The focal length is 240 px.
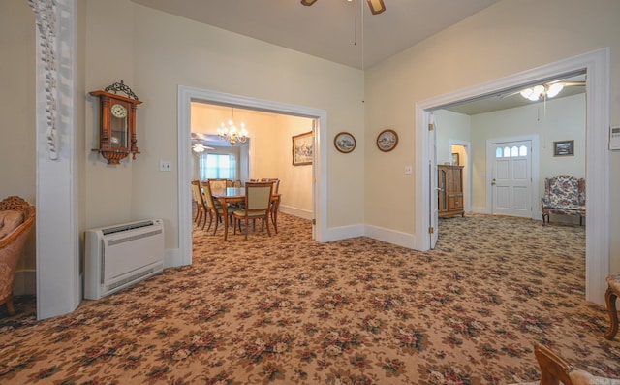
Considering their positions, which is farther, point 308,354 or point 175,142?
point 175,142

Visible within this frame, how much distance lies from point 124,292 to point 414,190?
3.56 metres

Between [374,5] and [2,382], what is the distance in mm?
3475

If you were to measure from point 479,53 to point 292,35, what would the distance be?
2262 millimetres

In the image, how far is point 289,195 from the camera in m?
6.70

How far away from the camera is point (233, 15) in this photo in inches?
108

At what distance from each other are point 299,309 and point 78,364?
4.37ft

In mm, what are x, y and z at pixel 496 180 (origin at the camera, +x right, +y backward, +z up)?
(5312, -6805, 331)

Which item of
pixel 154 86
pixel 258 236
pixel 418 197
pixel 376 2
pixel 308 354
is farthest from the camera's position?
pixel 258 236

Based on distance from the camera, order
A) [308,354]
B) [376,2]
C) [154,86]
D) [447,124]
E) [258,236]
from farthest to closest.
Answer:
[447,124]
[258,236]
[154,86]
[376,2]
[308,354]

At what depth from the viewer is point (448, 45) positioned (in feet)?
9.84

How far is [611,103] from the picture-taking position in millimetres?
1905

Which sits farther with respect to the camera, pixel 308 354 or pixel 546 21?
pixel 546 21

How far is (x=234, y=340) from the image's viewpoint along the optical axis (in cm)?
153

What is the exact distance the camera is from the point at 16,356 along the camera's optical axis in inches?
54.7

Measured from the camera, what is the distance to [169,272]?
262cm

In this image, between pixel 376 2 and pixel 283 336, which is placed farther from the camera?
pixel 376 2

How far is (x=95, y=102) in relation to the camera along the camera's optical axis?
226 centimetres

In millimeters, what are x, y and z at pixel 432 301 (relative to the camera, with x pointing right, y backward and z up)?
(1036, -2020, -917)

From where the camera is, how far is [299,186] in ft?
20.4

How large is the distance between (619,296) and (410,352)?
4.23ft

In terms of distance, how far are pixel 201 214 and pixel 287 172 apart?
2.51m

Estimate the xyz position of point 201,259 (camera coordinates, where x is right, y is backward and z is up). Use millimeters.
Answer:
(-1380, -3053, -854)
